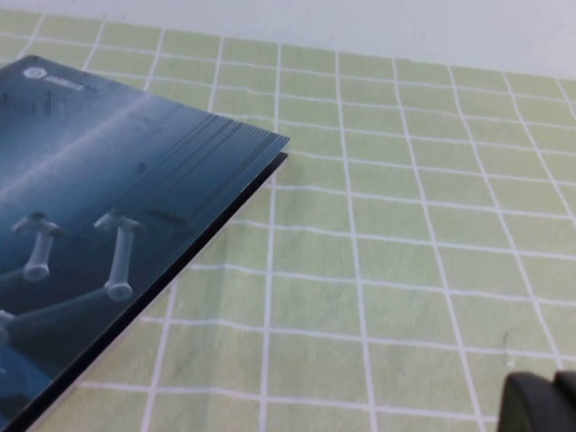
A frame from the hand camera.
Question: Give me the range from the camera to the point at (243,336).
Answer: 12.7 in

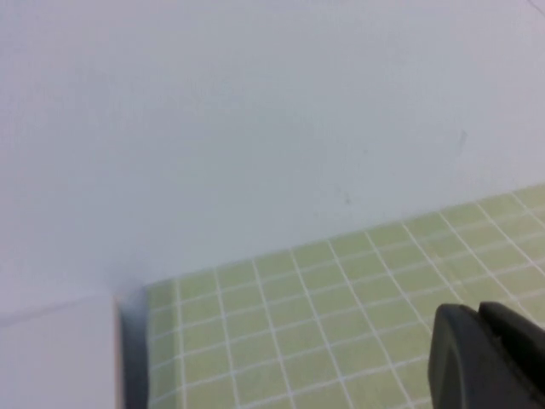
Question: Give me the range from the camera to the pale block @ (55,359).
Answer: 22.4 in

